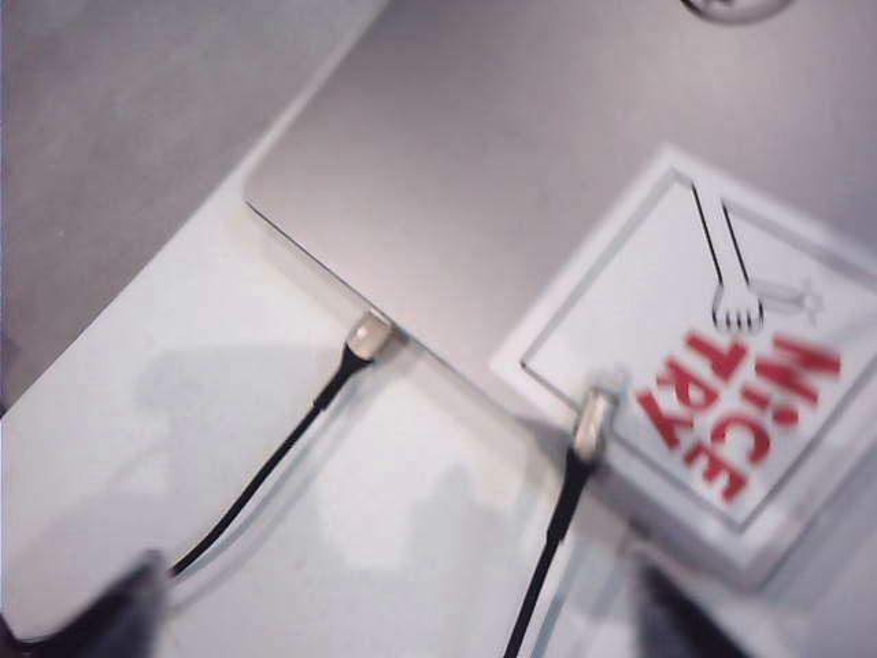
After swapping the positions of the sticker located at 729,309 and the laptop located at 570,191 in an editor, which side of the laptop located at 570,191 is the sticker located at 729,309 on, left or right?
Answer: Left.
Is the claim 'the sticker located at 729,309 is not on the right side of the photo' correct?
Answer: No.
